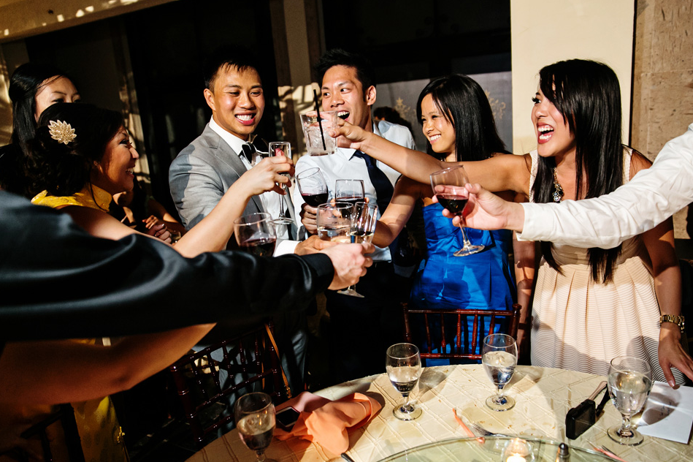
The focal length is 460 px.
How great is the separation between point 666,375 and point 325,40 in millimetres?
3917

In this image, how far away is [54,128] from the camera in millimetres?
1923

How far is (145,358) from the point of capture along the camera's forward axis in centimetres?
129

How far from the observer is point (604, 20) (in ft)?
9.31

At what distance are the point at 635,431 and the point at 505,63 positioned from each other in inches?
135

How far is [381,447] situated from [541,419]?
1.65 feet

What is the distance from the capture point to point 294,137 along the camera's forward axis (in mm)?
4731

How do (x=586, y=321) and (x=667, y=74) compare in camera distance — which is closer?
(x=586, y=321)

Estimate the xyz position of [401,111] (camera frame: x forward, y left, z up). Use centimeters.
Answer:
(448, -53, 117)

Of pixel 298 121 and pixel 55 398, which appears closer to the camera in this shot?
pixel 55 398

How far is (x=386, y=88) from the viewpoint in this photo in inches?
177

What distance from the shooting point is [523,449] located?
111 centimetres

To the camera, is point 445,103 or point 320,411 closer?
point 320,411

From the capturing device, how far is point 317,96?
4404 millimetres

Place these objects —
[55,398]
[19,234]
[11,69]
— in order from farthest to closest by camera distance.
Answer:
[11,69], [55,398], [19,234]

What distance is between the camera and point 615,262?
208cm

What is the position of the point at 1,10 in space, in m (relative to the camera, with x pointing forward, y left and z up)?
(5.37, 4.06, 2.59)

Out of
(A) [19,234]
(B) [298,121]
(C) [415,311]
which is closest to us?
(A) [19,234]

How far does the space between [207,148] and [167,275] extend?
182cm

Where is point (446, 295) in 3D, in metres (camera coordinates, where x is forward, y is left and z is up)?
(2.41, -0.53, -0.34)

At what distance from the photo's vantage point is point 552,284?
2202 mm

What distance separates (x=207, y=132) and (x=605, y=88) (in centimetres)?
207

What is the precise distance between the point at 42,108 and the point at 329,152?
208cm
